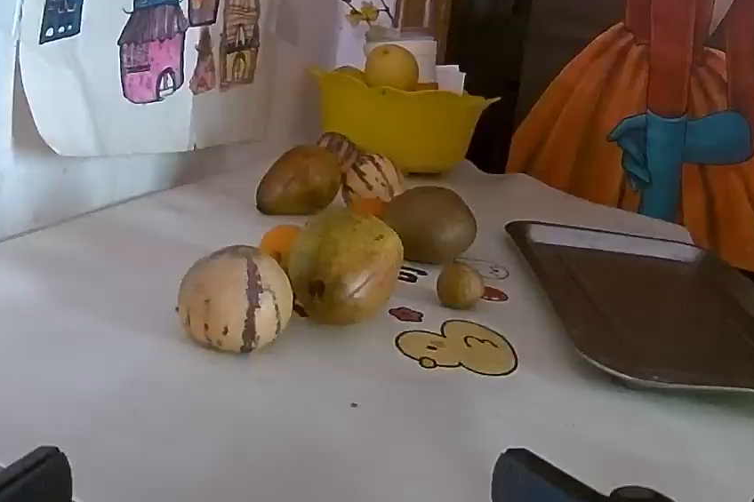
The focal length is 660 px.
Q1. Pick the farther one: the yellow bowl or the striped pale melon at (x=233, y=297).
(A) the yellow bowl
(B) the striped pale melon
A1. A

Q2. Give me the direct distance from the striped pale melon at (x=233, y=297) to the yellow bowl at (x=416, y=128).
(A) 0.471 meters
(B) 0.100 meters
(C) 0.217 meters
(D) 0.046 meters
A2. A

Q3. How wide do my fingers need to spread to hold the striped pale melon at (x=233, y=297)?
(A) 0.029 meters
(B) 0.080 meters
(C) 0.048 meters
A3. C

